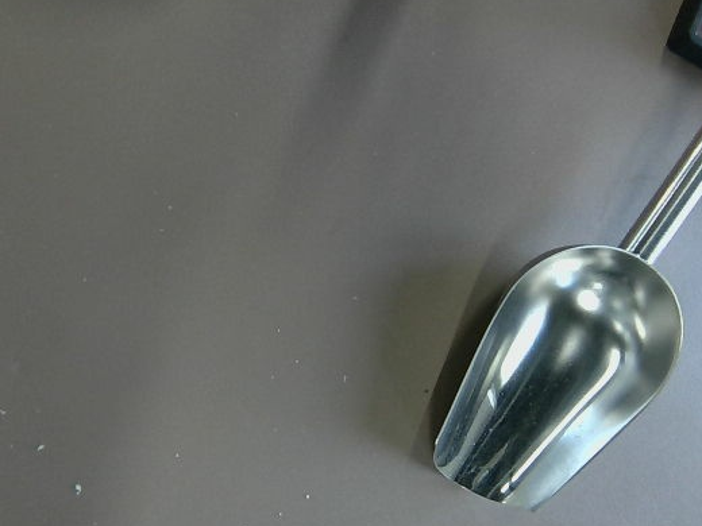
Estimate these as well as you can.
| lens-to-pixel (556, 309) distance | 33.6 centimeters |
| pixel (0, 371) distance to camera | 29.3 centimeters |
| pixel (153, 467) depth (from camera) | 30.7 centimeters |
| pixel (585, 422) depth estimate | 33.2 centimeters |
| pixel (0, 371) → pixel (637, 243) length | 32.0 centimeters |
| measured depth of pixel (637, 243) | 32.2 centimeters |
